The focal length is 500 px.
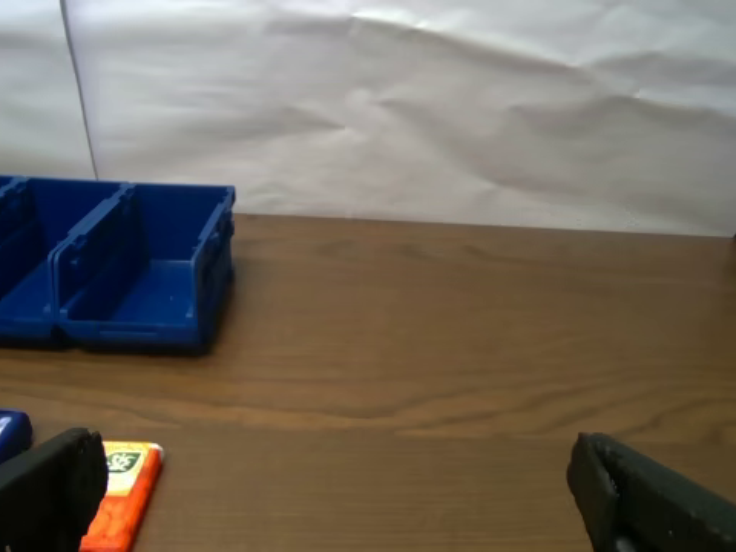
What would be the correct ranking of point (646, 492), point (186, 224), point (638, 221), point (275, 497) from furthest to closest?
1. point (638, 221)
2. point (186, 224)
3. point (275, 497)
4. point (646, 492)

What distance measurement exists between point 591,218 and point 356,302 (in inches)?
13.05

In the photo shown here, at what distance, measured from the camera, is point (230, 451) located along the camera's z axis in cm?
29.8

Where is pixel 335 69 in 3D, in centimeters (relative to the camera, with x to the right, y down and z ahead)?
(-3.4, -21.1, 51.5)

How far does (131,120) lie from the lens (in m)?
0.531

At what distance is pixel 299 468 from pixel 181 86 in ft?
1.358

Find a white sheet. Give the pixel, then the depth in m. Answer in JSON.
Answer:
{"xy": [437, 106], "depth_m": 0.538}

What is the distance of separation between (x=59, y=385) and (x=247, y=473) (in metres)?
0.154

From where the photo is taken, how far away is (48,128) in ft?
1.743

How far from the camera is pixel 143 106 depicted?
524 millimetres

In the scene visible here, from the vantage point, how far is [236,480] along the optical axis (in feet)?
0.919

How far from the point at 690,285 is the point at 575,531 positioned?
366 millimetres

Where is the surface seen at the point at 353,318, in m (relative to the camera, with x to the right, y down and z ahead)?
(-0.013, 0.036, 0.433)

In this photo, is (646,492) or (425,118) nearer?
(646,492)

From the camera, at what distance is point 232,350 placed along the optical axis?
0.380m

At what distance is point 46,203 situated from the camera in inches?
17.56

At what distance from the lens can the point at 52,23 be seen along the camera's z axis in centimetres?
48.3

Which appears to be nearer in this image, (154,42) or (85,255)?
(85,255)
